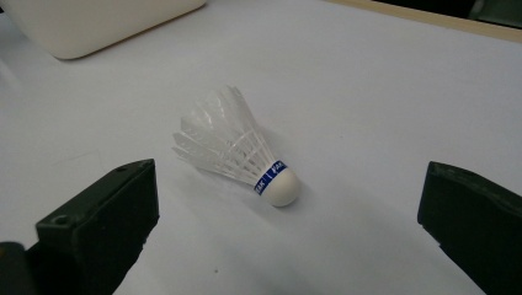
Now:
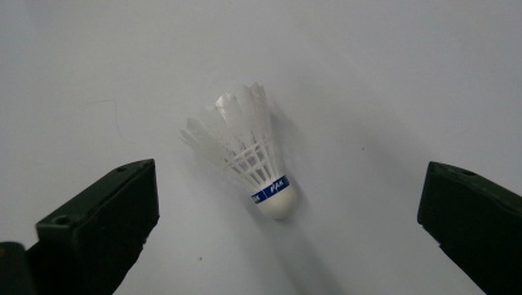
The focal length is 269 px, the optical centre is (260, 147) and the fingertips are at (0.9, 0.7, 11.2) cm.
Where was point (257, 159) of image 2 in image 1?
[253, 145]
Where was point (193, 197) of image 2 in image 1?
[193, 213]
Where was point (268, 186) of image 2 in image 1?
[269, 168]
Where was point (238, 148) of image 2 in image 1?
[233, 137]
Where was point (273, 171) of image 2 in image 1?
[269, 155]
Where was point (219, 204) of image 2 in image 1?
[222, 212]
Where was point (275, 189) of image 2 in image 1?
[276, 170]
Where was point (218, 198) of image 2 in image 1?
[219, 207]
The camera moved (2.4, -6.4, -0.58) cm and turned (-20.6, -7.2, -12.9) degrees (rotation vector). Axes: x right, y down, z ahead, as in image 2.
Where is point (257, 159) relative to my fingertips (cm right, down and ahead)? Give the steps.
Match in image 1: (253, 145)
Lens distortion: small
With the camera's turn undone = (253, 145) rotated by (20.6, 7.2, 12.9) degrees = (300, 46)
Parallax in y = 46 - 159 = -113 px
Pixels from centre = 46 - 147 = -101 px
Depth = (focal length * move down - pixels from centre * move ahead) / parallax = (269 * (-6.4) - (-101) * (-0.58)) / (-113) = (-1721.6 - 58.58) / (-113) = -1780.18 / (-113) = 15.8 cm
Right of the camera = (x - centre x) * depth / focal length = (257 - 260) * 15.8 / 269 = -0.2 cm
Down from the camera = (y - centre y) * depth / focal length = (159 - 147) * 15.8 / 269 = 0.7 cm
Offset = (right, down, depth) - fingertips = (-0.2, 0.7, 15.8) - (0.9, 0.7, 11.2) = (-1.1, 0.0, 4.6) cm
Between the fingers? no
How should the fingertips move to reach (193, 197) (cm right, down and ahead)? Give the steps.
Match in image 1: (193, 213)
Lens distortion: small
With the camera's turn undone = (193, 213) rotated by (20.6, 7.2, 12.9) degrees = (227, 103)
Parallax in y = 103 - 197 = -94 px
Pixels from centre = 103 - 147 = -44 px
Depth = (focal length * move down - pixels from centre * move ahead) / parallax = (269 * (-6.4) - (-44) * (-0.58)) / (-94) = (-1721.6 - 25.52) / (-94) = -1747.12 / (-94) = 18.6 cm
Right of the camera = (x - centre x) * depth / focal length = (193 - 260) * 18.6 / 269 = -4.6 cm
Down from the camera = (y - centre y) * depth / focal length = (197 - 147) * 18.6 / 269 = 3.5 cm
Offset = (right, down, depth) - fingertips = (-4.6, 3.5, 18.6) - (0.9, 0.7, 11.2) = (-5.5, 2.8, 7.4) cm
Between the fingers? no
